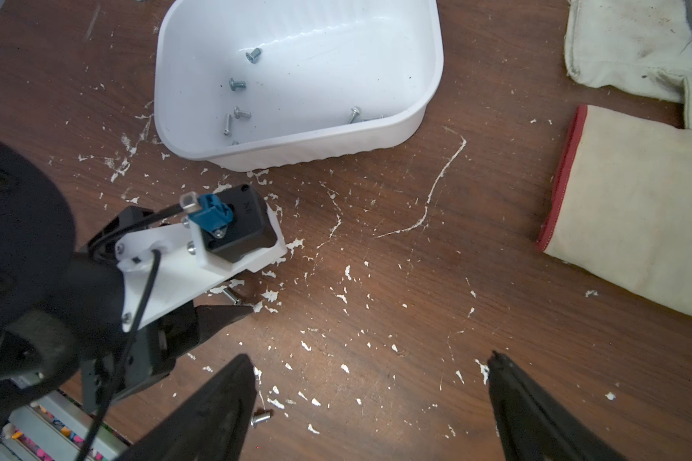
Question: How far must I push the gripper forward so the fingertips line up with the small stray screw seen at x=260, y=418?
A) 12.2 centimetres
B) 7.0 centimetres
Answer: B)

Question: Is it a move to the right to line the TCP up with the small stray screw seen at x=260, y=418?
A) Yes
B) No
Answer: B)

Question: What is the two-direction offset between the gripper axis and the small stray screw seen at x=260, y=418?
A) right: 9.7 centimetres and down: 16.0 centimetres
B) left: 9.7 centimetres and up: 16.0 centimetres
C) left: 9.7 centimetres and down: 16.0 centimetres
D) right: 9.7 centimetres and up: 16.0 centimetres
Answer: C)

